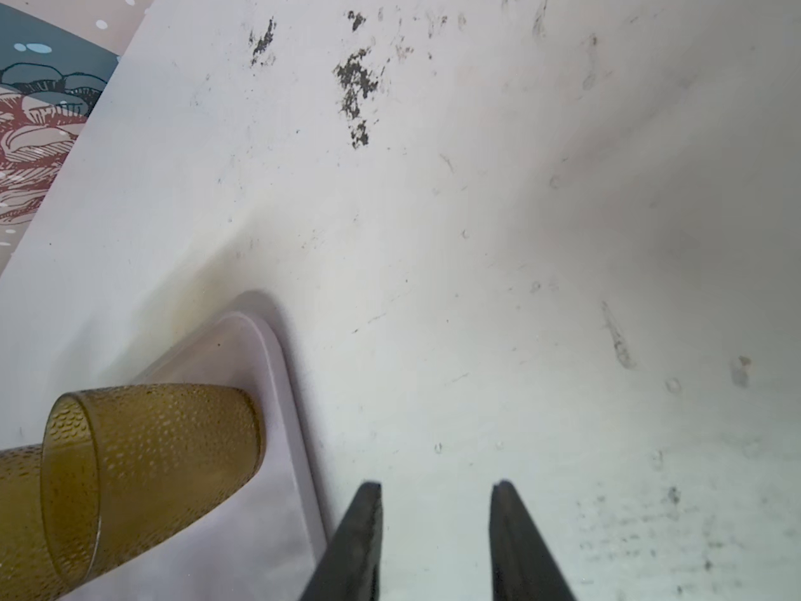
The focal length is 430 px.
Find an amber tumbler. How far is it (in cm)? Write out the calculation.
Position in the image: (151, 450)
Edges: (106, 388), (178, 531)
Apparent size = √((178 - 106)² + (531 - 388)²) = 160 px
Physical size ≈ 6.8 cm
Depth = focal length × physical size / apparent size = 430 × 6.8 / 160 = 18.3 cm
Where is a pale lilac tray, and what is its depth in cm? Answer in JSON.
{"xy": [215, 586], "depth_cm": 25.7}
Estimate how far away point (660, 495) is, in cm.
13.1
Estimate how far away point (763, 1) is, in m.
0.123
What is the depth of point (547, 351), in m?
0.152
